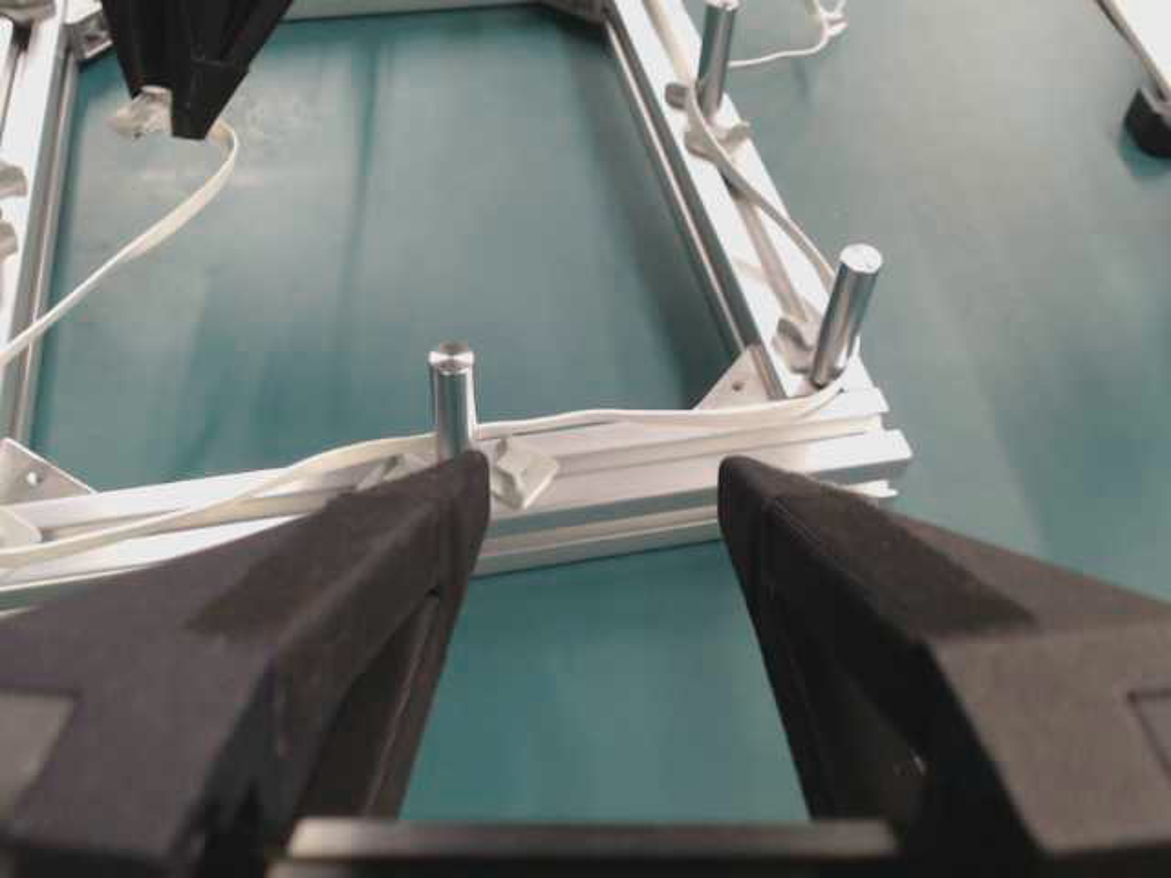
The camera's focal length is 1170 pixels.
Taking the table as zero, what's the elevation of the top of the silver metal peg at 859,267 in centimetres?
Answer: 8.1 cm.
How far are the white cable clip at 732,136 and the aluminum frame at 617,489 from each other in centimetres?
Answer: 18.4 cm.
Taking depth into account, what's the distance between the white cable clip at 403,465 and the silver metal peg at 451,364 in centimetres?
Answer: 5.3 cm.
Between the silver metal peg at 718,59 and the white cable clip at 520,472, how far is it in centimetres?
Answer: 20.1 cm.
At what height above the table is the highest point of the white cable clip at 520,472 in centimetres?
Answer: 3.4 cm.
